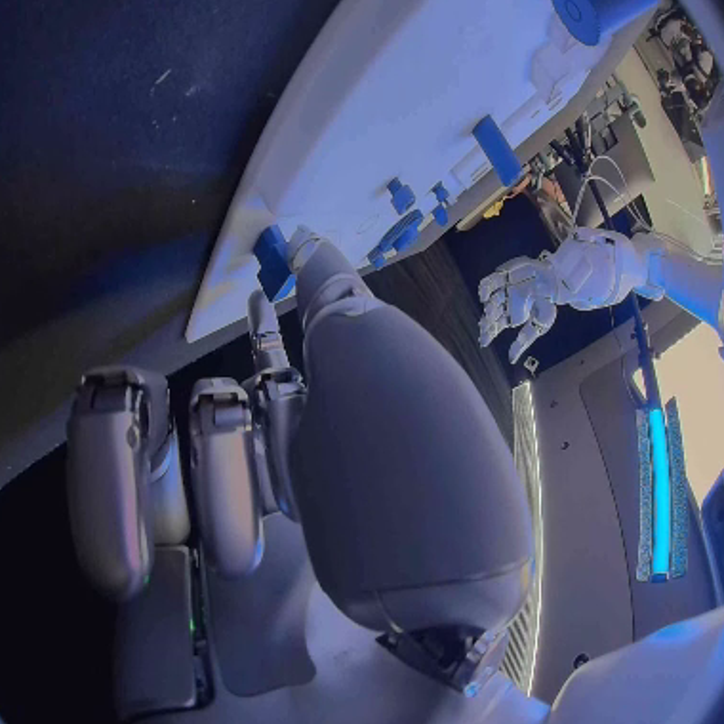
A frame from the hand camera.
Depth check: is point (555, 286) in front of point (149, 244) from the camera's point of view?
nope

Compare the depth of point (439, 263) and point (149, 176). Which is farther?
point (439, 263)

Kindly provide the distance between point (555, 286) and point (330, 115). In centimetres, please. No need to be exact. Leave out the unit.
44

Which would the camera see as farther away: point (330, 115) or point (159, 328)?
point (159, 328)

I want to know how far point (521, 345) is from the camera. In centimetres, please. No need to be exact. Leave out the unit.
37

